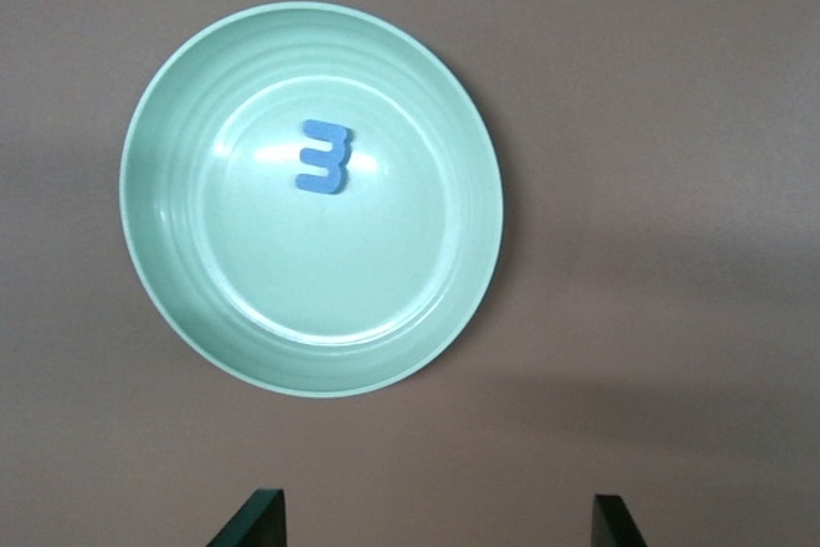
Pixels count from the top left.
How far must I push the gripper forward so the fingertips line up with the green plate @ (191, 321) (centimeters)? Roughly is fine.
15 centimeters
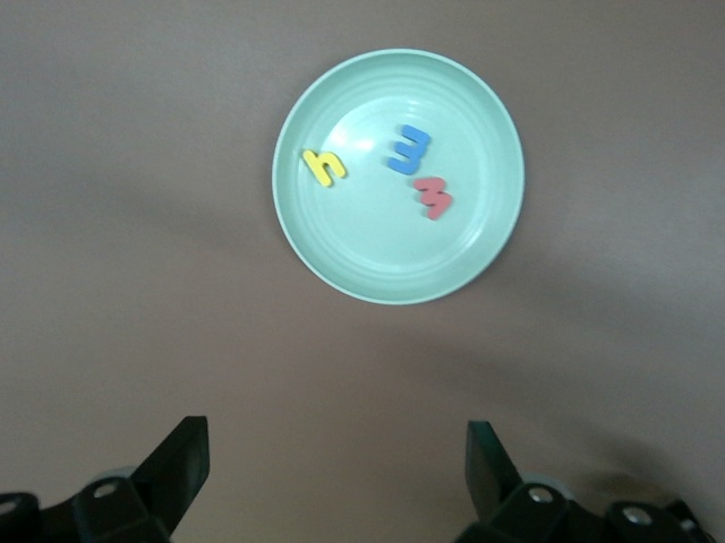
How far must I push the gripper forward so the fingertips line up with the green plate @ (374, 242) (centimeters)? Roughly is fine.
22 centimeters
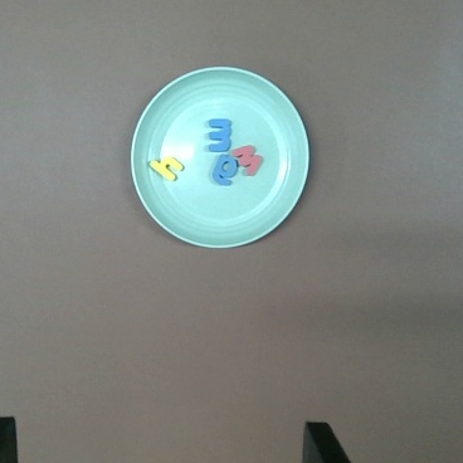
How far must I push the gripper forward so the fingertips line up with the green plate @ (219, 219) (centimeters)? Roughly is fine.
42 centimeters
